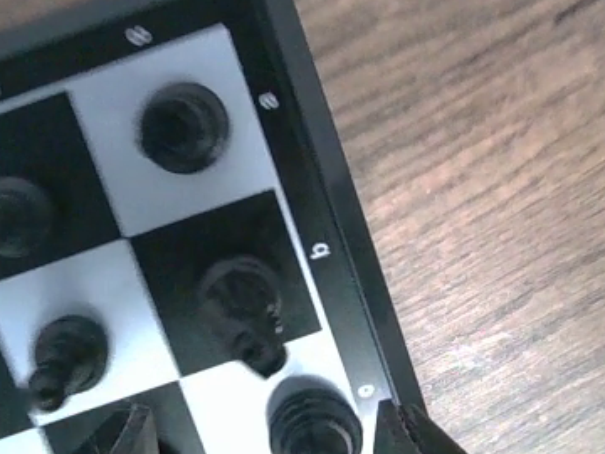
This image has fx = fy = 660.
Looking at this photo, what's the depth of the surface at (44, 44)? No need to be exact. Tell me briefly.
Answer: 123 mm or so.
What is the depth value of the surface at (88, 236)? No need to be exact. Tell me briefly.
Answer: Roughly 130 mm.
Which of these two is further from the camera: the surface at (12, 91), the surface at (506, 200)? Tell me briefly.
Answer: The surface at (506, 200) is further.
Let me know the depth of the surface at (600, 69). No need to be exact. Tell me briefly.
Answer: Around 151 mm.
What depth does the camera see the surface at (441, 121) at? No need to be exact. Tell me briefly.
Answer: Approximately 149 mm.
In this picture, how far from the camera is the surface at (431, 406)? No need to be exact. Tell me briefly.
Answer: Estimated at 161 mm.
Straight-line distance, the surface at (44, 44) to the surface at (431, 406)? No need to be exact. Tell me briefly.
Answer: Somewhere around 118 mm.
